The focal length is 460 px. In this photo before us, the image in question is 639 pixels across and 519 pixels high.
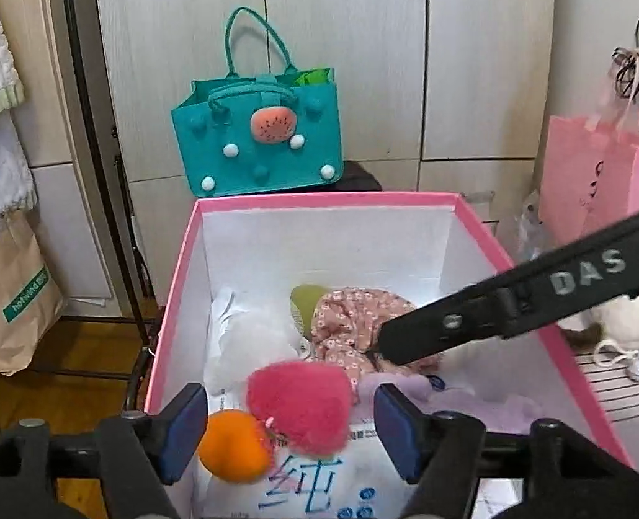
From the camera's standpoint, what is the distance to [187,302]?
0.276 meters

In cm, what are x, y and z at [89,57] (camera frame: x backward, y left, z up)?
(-93.3, 53.7, 49.4)

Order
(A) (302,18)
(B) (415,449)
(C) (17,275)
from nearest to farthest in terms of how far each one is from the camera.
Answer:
(B) (415,449) < (A) (302,18) < (C) (17,275)

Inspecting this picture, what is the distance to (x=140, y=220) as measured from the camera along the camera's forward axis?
3.530 ft

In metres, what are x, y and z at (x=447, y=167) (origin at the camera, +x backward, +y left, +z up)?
(-1.135, -0.327, 0.235)

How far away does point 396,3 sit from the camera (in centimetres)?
89.1

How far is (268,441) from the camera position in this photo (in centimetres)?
23.2

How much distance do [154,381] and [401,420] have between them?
0.126 meters

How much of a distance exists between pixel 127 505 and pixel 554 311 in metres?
0.116

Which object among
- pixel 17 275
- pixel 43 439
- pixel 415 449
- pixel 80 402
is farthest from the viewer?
pixel 80 402

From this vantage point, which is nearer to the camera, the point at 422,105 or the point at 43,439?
the point at 43,439

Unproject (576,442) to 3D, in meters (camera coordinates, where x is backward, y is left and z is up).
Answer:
(-0.084, -0.057, -0.039)

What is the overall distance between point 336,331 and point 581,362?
0.223m

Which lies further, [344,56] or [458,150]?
[458,150]

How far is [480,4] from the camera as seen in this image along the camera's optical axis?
90.9 cm

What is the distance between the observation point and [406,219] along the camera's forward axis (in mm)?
361

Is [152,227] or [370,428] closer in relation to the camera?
[370,428]

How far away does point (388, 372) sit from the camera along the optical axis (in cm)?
29.0

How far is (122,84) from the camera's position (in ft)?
2.931

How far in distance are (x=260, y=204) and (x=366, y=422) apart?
0.177 meters

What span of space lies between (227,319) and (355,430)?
171mm

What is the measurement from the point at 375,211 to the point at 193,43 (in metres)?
0.736

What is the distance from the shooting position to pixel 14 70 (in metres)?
0.822
